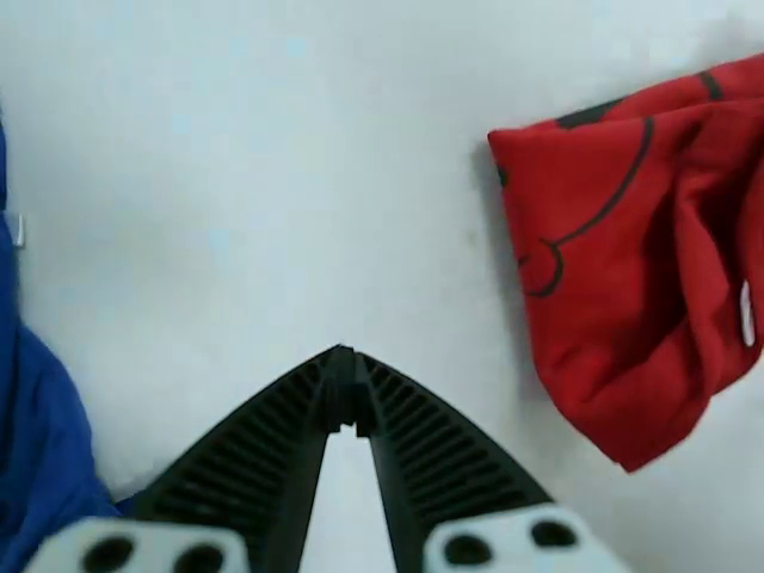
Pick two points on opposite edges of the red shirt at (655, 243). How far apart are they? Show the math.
Physical span ≈ 12.1 cm
Edges: (625, 97), (694, 426)
Span in the image = √((694 - 625)² + (426 - 97)²) = 336 px
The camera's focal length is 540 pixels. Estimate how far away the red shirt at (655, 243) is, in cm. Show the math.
Distance from the camera = focal length · physical span / span in the image = 540 · 12.1 / 336 = 19.4 cm
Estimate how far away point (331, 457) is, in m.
0.234
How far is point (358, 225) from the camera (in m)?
0.210
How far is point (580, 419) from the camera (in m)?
0.207
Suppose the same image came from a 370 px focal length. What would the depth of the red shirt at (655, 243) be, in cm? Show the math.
Distance from the camera = focal length · physical span / span in the image = 370 · 12.1 / 336 = 13.3 cm
